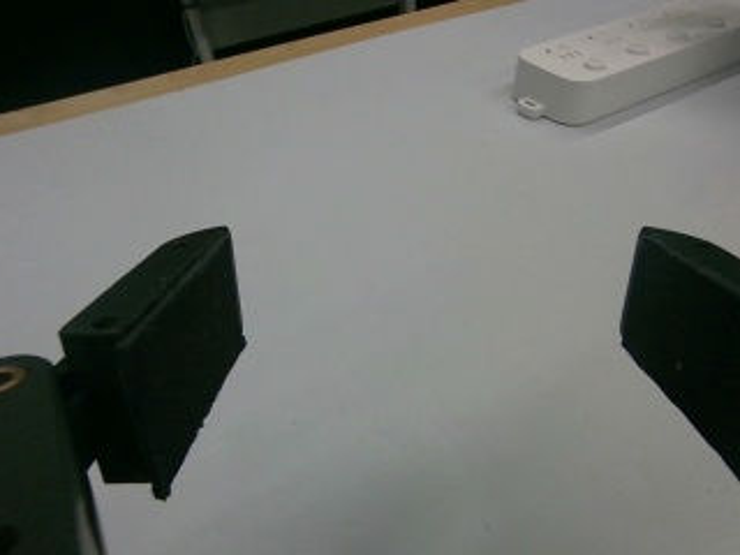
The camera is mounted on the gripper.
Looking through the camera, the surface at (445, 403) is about 0.193 meters away.
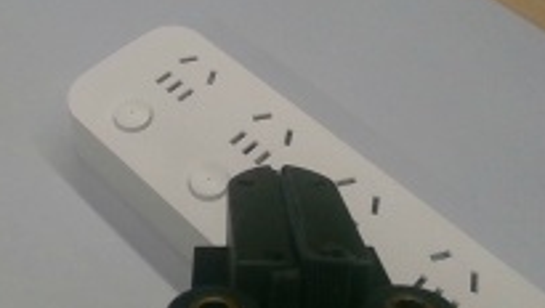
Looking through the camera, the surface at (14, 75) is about 0.264 meters away.
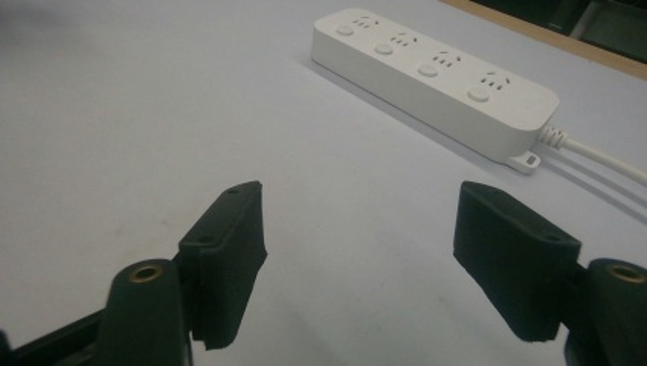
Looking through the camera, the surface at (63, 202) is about 0.184 meters away.
